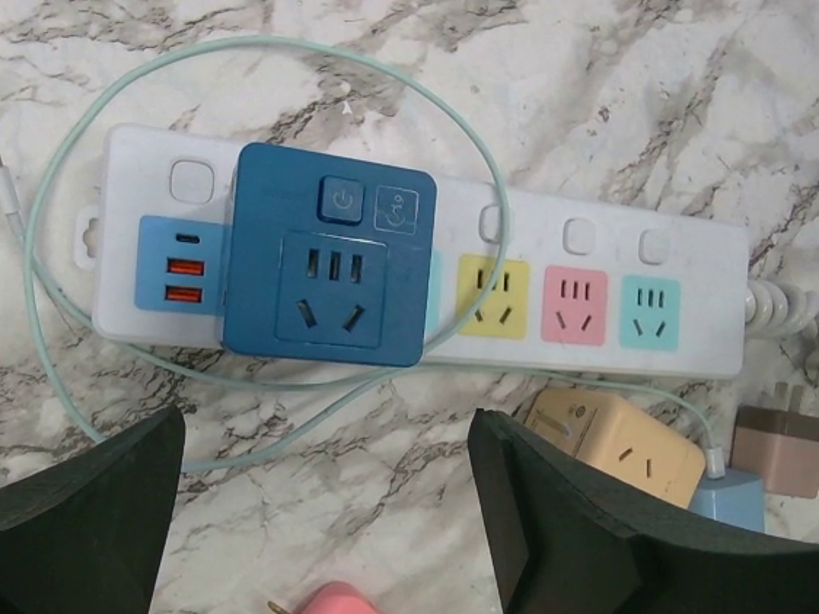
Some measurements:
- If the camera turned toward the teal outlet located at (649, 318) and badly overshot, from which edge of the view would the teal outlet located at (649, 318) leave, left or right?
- Left
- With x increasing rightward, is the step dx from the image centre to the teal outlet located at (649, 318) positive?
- Yes
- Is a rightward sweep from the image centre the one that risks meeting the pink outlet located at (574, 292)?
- Yes
